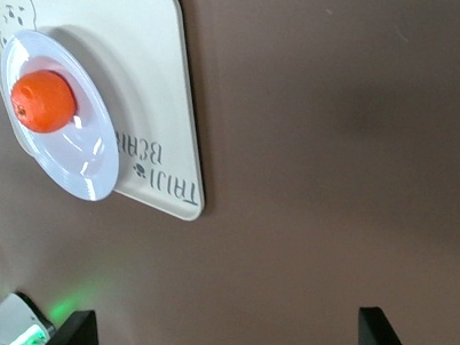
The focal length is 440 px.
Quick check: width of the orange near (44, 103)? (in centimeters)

7.1 cm.

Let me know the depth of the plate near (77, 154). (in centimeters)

58.5 cm.

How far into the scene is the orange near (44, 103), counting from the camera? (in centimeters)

51.8 cm.

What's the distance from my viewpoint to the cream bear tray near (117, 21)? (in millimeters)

454 mm.

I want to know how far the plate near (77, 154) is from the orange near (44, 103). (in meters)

0.091 m.

